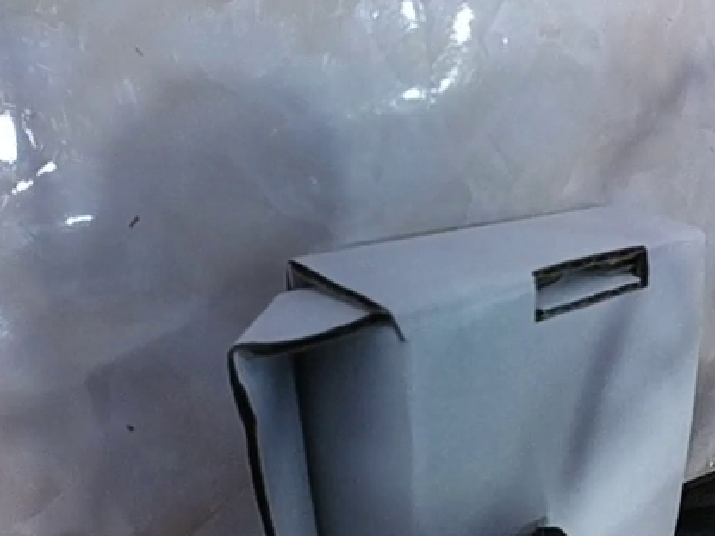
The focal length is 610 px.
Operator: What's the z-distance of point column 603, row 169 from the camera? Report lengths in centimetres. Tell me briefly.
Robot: Its depth is about 12.7 centimetres.
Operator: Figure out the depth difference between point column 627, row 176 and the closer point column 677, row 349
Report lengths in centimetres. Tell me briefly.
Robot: By about 2.8 centimetres.
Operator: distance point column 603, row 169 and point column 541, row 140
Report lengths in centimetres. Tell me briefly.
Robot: It's about 1.9 centimetres.
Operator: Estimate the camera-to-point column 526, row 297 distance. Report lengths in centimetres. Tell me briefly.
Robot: 8.0 centimetres from the camera.
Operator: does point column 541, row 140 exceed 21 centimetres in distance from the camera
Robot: Nope
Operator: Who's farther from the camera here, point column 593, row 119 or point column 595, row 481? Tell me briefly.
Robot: Point column 593, row 119, it's more distant.
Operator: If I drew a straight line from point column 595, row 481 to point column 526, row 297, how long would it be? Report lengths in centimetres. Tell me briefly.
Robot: I'd say 4.0 centimetres.
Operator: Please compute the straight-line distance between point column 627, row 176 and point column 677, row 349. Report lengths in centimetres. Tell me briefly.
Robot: Approximately 4.6 centimetres.
